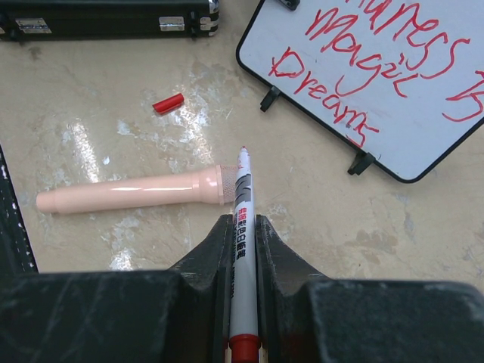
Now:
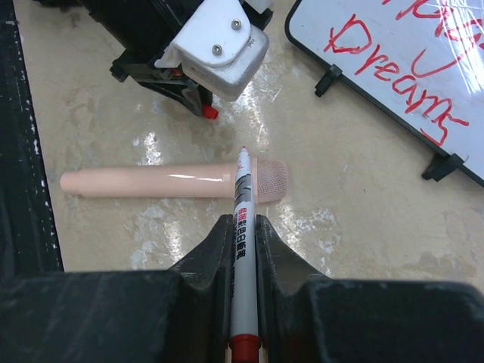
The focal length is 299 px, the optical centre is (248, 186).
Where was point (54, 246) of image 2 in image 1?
[31, 264]
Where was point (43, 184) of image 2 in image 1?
[14, 207]
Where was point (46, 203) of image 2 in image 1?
[19, 225]
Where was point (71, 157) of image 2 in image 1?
[42, 179]
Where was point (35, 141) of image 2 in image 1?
[3, 166]
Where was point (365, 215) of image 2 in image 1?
[311, 206]
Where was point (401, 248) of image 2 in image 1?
[342, 229]
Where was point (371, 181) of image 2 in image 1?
[312, 178]
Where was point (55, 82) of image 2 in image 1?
[19, 110]
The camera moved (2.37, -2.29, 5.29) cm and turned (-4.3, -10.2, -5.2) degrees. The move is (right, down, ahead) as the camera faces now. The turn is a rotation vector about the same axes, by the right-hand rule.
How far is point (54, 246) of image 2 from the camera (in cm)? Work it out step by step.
Same point in image 1: (31, 264)
Lens distortion: small
With the camera's turn undone = (31, 264) rotated by (4.3, 10.2, 5.2) degrees = (102, 218)
Disparity in x = 102 − 54 = 48 px
Pixels from centre = 102 − 248 = -146 px
Depth = (focal length × move right − pixels from centre × move ahead) / disparity = (299 × 2.37 − (-146) × 5.29) / 48 = (708.63 − (-772.34)) / 48 = 1480.97 / 48 = 30.9 cm
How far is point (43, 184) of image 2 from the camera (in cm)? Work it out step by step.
Same point in image 1: (14, 207)
Lens distortion: small
With the camera's turn undone = (14, 207) rotated by (4.3, 10.2, 5.2) degrees = (90, 167)
Disparity in x = 90 − 43 = 47 px
Pixels from centre = 90 − 248 = -158 px
Depth = (focal length × move right − pixels from centre × move ahead) / disparity = (299 × 2.37 − (-158) × 5.29) / 47 = (708.63 − (-835.82)) / 47 = 1544.45 / 47 = 32.9 cm
